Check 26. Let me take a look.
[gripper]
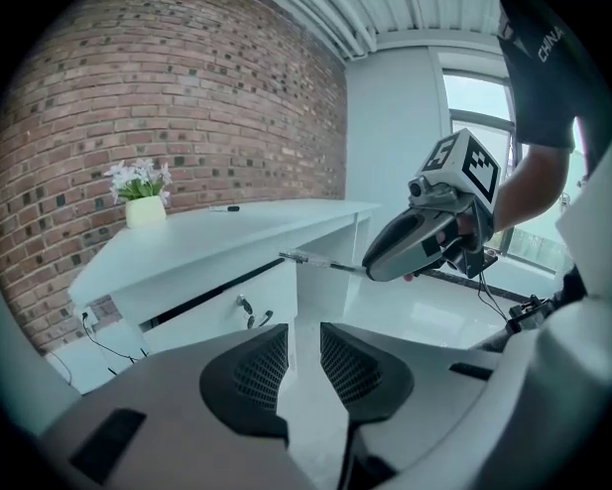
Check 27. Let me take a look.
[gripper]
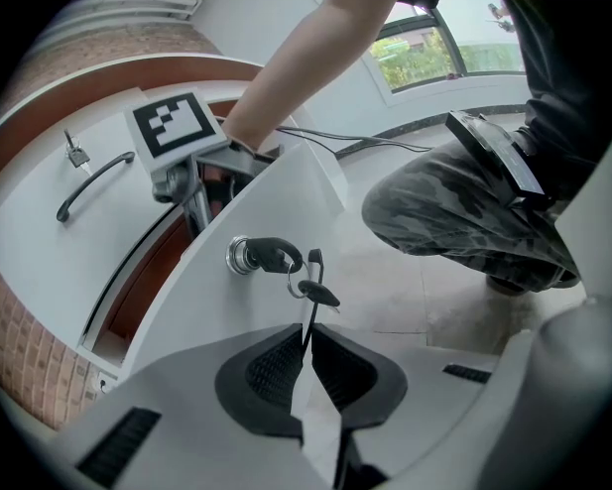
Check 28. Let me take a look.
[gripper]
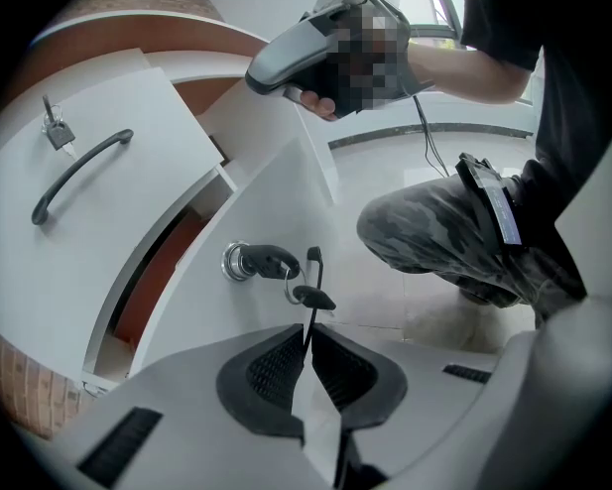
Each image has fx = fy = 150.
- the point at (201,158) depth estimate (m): 0.17
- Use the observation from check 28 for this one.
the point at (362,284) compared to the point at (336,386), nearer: point at (336,386)
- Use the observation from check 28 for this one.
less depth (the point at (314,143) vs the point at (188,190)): point at (188,190)
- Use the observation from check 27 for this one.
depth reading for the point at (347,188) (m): 0.98
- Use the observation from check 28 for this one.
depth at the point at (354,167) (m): 1.06
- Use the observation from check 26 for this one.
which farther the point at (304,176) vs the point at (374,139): point at (374,139)
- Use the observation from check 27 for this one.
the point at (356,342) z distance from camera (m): 0.07
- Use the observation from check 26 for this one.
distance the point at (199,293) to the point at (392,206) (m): 1.88
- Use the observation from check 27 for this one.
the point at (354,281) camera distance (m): 0.48
